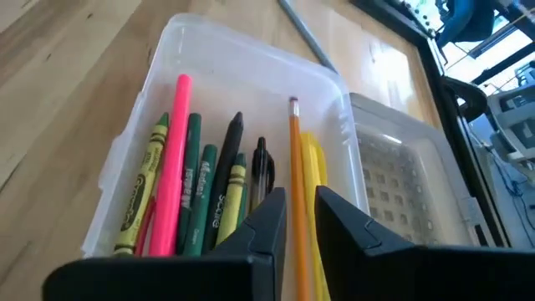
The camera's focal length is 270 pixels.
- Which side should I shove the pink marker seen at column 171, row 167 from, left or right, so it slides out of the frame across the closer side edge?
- right
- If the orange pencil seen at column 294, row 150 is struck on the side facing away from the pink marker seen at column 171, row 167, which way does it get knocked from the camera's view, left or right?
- left
